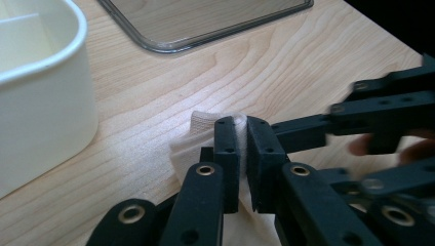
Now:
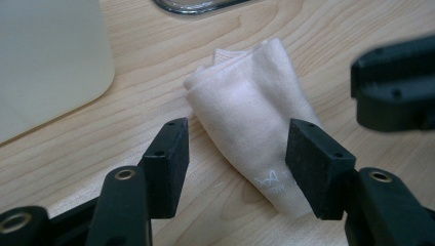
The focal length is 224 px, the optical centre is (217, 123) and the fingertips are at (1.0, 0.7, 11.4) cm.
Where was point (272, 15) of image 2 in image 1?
[244, 52]
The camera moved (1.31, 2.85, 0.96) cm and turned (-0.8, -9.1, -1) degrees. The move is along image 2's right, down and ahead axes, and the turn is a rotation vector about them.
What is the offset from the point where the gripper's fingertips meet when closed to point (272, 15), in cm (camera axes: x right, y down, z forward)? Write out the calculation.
In image 1: (244, 52)
Lens distortion: small
With the camera's turn undone = (244, 52) rotated by (0.8, 9.1, 1) degrees = (283, 47)
Disparity in y = 47 − 15 = 32 px
Pixels from centre = 47 − 123 = -76 px
Depth = (focal length × move down − pixels from centre × move ahead) ÷ disparity = (224 × 2.85 − (-76) × 0.96) ÷ 32 = (638.4 − (-72.96)) ÷ 32 = 711.36 ÷ 32 = 22.2 cm
Right of the camera = (x − centre x) × depth ÷ focal length = (272 − 217) × 22.2 ÷ 224 = 5.5 cm
Down from the camera = (y − centre y) × depth ÷ focal length = (15 − 123) × 22.2 ÷ 224 = -10.7 cm
From the fingertips = (right, down, depth) − fingertips = (5.5, -10.7, 22.2) − (1.0, 0.7, 11.4) = (4.5, -11.4, 10.8) cm
Between the fingers? no
